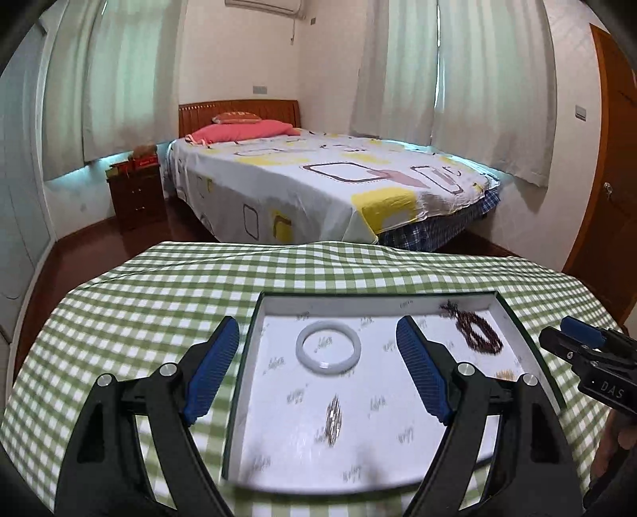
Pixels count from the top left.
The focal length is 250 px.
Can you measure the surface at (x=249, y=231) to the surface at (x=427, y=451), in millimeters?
Measured in 3D, the distance from the surface at (x=249, y=231) to the surface at (x=427, y=451) is 769 mm.
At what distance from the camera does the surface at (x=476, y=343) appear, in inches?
From where the picture was taken, the surface at (x=476, y=343) is about 9.7 in away.
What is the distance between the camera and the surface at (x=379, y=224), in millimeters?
From the viewpoint of this photo, the surface at (x=379, y=224) is 512 mm away.
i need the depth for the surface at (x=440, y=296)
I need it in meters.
Seen from the camera, the surface at (x=440, y=296) lies at a depth of 0.285 m.
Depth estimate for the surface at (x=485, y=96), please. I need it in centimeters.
The depth of the surface at (x=485, y=96) is 103.2 cm.
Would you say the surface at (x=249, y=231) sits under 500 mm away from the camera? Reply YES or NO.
NO
